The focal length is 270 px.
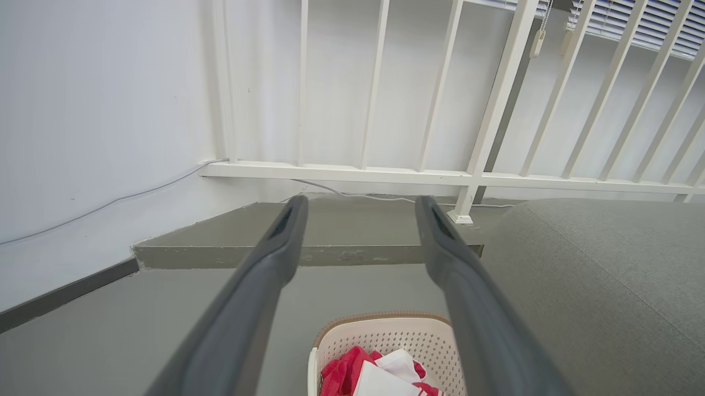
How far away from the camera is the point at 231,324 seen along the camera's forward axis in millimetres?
60

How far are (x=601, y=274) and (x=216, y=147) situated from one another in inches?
36.09

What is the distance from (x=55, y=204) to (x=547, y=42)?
4.833ft

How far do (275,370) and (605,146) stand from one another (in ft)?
4.589

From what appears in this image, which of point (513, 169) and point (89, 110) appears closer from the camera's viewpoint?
point (89, 110)

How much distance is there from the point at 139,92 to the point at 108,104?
0.064 metres

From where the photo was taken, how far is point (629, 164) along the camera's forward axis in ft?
3.546

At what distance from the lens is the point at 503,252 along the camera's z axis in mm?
633

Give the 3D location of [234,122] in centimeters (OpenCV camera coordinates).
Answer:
(-32.1, -18.1, 74.1)

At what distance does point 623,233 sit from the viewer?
0.481 meters

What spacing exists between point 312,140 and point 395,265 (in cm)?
54.9

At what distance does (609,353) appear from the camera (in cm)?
37.8

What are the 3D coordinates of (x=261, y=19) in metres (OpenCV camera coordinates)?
(-0.245, -0.470, 0.735)

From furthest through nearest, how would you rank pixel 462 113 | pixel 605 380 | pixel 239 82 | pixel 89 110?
1. pixel 462 113
2. pixel 239 82
3. pixel 89 110
4. pixel 605 380

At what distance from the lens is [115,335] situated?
1.800ft

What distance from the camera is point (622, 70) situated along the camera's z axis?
90.5cm

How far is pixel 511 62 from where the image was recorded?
77.0 centimetres

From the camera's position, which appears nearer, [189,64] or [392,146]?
[189,64]

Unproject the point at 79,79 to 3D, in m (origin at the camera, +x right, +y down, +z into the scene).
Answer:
(-0.522, -0.210, 0.488)

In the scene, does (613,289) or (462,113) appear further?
(462,113)

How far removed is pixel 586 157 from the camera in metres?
1.054

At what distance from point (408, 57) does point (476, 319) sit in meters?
1.021

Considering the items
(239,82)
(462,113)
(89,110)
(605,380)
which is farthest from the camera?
(462,113)
